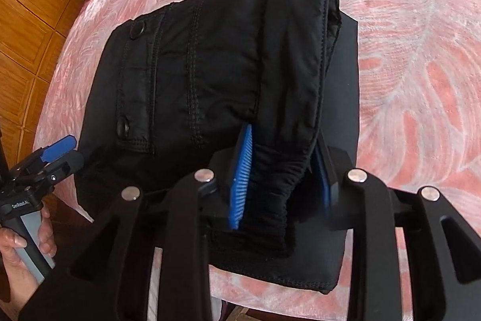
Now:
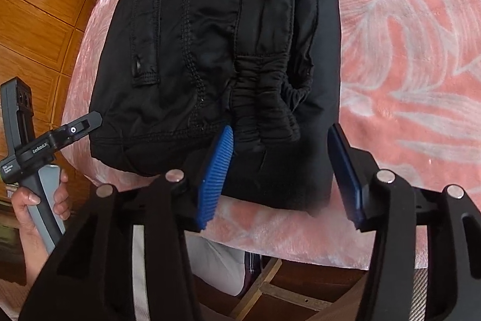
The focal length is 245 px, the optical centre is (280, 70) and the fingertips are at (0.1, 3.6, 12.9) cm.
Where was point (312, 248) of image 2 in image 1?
[321, 312]
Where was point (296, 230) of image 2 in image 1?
[307, 300]
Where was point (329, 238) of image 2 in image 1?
[339, 306]
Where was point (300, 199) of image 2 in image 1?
[313, 283]
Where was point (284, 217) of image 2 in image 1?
[296, 290]
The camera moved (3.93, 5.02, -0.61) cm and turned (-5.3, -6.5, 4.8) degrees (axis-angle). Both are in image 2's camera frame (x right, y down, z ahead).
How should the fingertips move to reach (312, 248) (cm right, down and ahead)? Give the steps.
In image 1: (321, 312)
Lens distortion: too large to triangulate
Depth ~ 13.6 cm
Right of the camera ~ 2.2 cm
Down from the camera ~ 12.3 cm
From the fingertips = (right, down, depth) - fingertips = (2.2, 12.3, 13.6) - (0.1, 3.6, 12.9) = (2.1, 8.7, 0.7) cm
Is that point where the fingertips would close? no
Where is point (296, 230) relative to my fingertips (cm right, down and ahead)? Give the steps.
In image 1: (307, 300)
Lens distortion: too large to triangulate
Depth ~ 14.4 cm
Right of the camera ~ 1.1 cm
Down from the camera ~ 11.2 cm
From the fingertips = (right, down, depth) - fingertips = (1.1, 11.2, 14.4) - (0.1, 3.6, 12.9) = (1.0, 7.6, 1.5) cm
Is that point where the fingertips would close? no
